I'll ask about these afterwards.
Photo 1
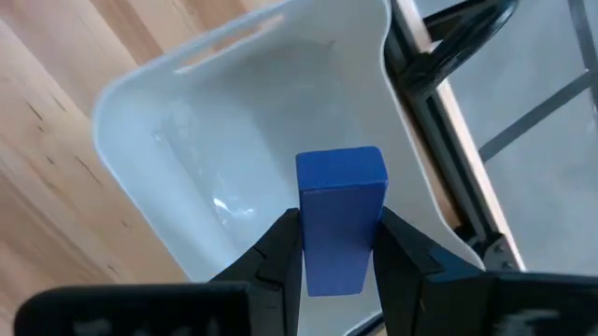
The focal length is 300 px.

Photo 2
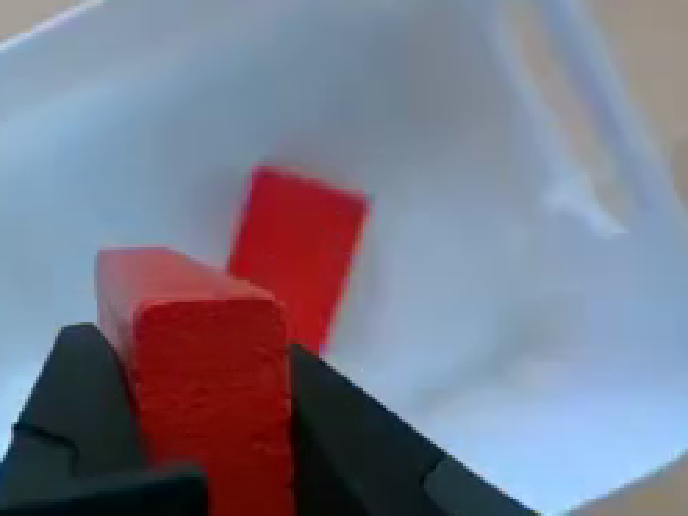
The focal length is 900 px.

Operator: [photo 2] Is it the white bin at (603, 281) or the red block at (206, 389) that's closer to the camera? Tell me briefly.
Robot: Going with the red block.
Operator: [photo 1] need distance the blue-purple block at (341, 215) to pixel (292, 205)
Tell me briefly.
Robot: Somewhere around 14.9 centimetres.
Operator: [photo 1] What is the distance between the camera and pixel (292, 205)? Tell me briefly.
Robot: The depth is 23.5 centimetres.
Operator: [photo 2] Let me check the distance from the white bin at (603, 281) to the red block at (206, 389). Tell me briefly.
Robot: Around 20.1 centimetres.
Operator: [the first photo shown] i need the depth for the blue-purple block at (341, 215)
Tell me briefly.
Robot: Approximately 8.8 centimetres.
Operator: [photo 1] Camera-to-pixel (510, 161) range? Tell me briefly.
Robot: The depth is 135.4 centimetres.
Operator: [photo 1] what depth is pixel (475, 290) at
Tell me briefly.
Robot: About 4.3 centimetres.
